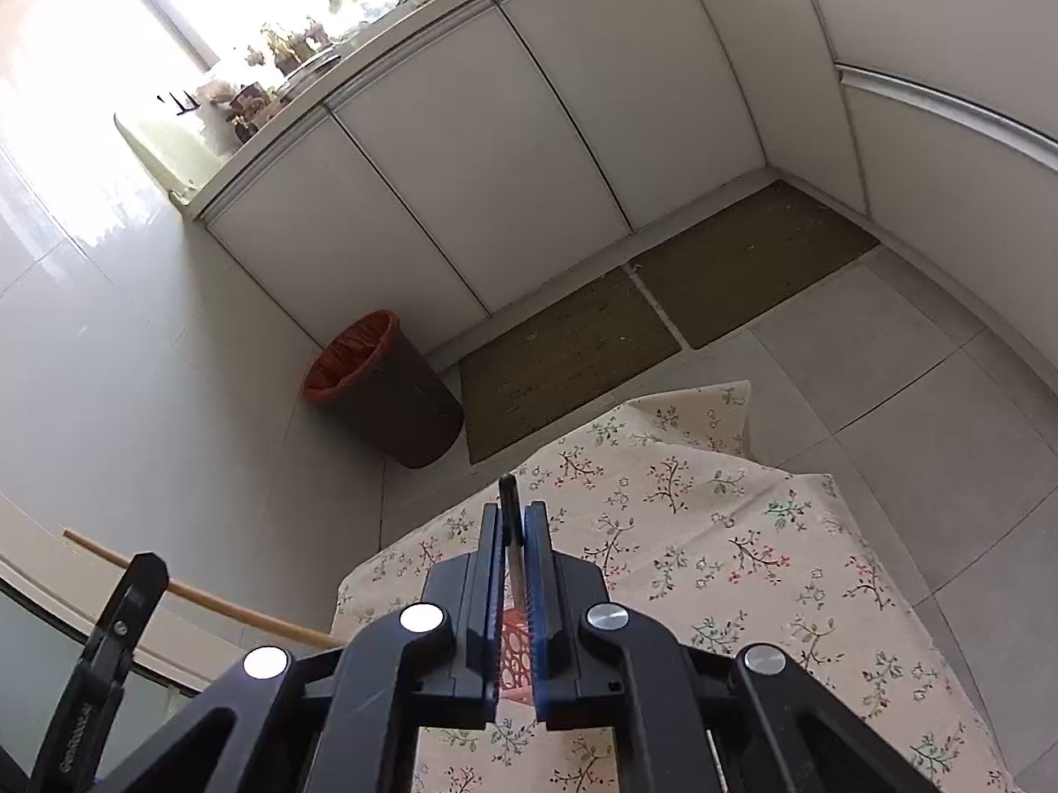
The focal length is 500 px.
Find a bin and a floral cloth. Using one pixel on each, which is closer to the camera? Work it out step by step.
Bin: at (371, 379), depth ≈ 96.5 cm
Floral cloth: at (737, 551), depth ≈ 39.0 cm
Depths: 39.0 < 96.5
Answer: floral cloth
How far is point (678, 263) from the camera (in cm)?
111.7
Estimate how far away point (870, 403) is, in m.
0.646
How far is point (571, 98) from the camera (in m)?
0.916
